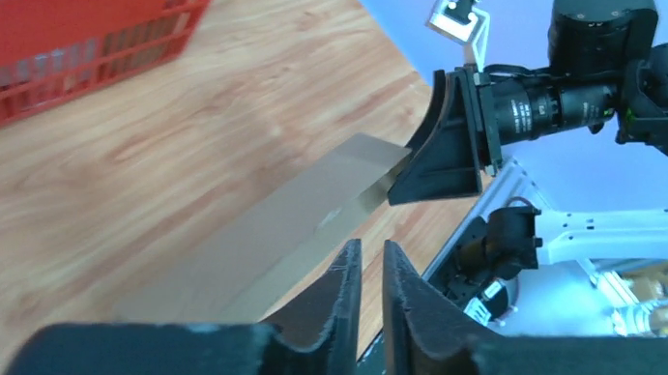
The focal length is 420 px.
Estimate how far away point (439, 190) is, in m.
0.354
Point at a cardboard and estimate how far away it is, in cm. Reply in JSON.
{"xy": [223, 286], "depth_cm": 25.8}
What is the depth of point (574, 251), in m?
0.528
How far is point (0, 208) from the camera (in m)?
0.379
